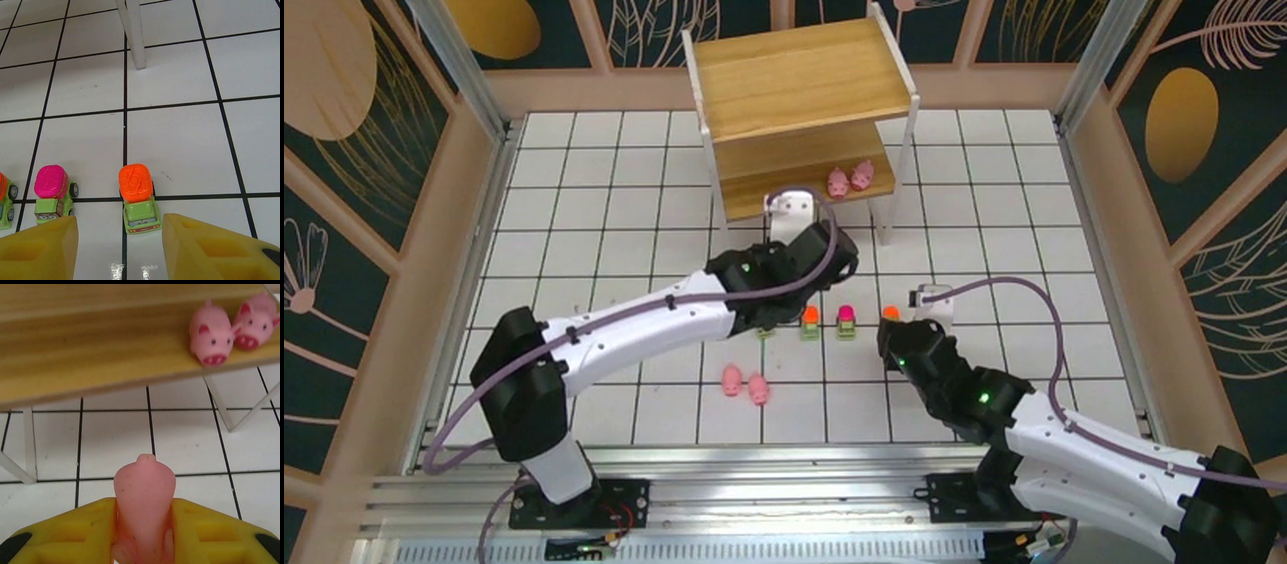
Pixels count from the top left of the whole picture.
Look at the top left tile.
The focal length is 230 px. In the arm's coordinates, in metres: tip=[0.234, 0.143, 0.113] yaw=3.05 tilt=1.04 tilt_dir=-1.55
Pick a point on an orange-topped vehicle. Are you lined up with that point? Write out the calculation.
Orange-topped vehicle: at (136, 195)
Going straight down, the gripper lands at: (145, 256)
Offset right in the image ≈ 0.000 m
Offset up in the image ≈ 0.038 m
Image right, in the arm's axes = (cos(yaw), sin(yaw)) = (cos(3.05), sin(3.05)) = (-0.996, 0.091)
Image up, in the arm's axes = (-sin(yaw), cos(yaw)) = (-0.091, -0.996)
Move = offset right × image right + offset up × image up = 0.000 × (-0.996, 0.091) + 0.038 × (-0.091, -0.996) = (-0.003, -0.038) m
Goal = tip + move = (0.234, 0.143) + (-0.003, -0.038) = (0.231, 0.105) m
Length of the move = √((-0.003)² + (-0.038)²) = 0.038 m
Lined up (within 0.02 m)? 0.038 ≥ 0.02, so no
